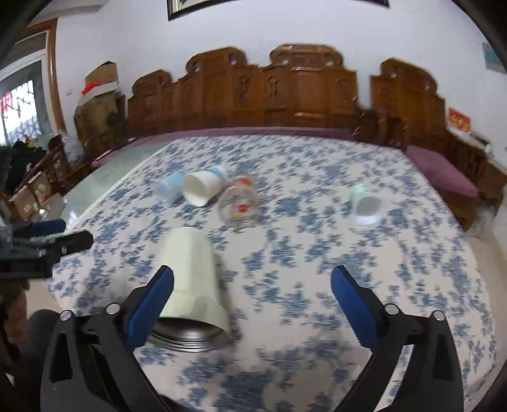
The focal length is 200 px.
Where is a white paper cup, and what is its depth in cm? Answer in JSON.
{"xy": [201, 185], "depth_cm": 35.8}
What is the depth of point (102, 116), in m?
1.342
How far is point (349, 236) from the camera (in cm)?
28.9
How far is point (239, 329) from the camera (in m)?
0.194
